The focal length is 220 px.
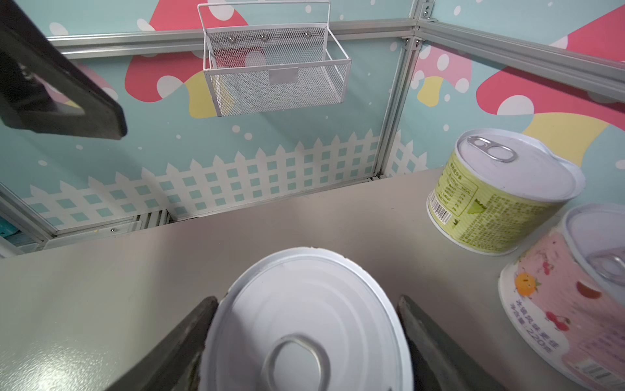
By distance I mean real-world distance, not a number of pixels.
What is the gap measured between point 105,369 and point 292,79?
38.6 cm

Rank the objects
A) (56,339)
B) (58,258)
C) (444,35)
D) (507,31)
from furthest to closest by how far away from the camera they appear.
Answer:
(444,35) > (507,31) > (58,258) > (56,339)

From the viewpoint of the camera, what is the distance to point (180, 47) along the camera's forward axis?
0.424 metres

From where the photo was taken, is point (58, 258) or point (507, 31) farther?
point (507, 31)

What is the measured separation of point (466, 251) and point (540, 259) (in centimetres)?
5.1

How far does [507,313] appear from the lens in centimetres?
14.3

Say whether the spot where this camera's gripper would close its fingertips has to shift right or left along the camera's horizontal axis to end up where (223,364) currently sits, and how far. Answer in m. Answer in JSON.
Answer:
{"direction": "left", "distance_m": 0.029}

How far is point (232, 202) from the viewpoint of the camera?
73.0cm

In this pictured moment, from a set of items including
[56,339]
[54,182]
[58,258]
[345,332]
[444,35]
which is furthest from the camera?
[54,182]

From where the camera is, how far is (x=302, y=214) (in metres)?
0.201

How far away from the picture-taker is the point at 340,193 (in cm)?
22.1

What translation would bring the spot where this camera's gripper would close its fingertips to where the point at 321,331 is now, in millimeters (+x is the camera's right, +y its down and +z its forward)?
(7, 2, -10)

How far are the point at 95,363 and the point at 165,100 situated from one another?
0.496 meters

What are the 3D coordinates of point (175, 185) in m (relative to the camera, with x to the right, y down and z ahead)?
(-0.378, -0.003, 0.627)

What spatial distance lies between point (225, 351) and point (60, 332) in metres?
0.139

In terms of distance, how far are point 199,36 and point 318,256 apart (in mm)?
491

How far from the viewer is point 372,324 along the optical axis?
85mm

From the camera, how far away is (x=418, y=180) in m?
0.234

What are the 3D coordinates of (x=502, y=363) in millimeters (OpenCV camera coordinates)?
(113, 96, 126)

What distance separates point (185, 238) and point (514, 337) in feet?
0.788

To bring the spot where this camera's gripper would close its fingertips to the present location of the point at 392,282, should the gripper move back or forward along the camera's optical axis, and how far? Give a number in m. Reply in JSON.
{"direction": "forward", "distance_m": 0.064}

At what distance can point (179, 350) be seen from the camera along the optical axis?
0.073 meters

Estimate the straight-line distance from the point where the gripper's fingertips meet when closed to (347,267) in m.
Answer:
0.026

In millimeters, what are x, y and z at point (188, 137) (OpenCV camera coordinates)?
(-300, -116, 555)

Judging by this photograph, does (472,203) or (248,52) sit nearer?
(472,203)

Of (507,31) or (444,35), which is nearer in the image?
(507,31)

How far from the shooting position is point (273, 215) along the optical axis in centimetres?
20.1
